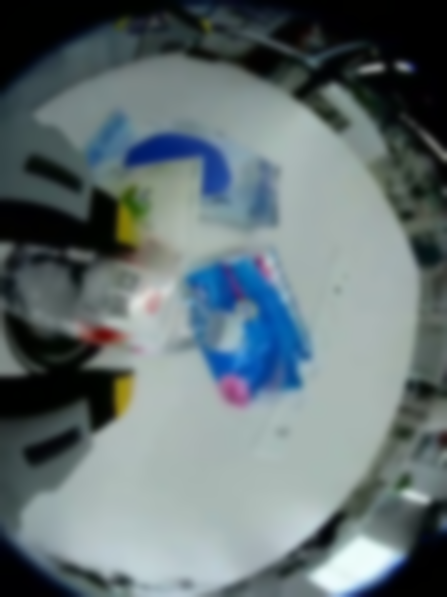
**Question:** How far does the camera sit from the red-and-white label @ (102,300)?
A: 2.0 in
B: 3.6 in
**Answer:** B

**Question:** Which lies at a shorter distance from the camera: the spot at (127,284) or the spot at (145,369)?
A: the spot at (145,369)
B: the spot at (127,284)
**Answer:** B

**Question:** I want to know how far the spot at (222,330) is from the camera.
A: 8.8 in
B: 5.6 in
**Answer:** B

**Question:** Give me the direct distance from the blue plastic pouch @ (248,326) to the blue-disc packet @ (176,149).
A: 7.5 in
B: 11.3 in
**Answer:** A

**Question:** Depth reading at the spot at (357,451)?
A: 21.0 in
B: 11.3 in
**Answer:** B

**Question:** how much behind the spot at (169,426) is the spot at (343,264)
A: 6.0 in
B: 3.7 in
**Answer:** B

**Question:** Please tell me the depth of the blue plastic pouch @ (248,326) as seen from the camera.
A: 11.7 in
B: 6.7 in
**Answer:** B

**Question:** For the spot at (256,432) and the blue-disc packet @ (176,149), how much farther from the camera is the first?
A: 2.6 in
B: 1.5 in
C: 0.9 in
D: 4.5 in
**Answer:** B

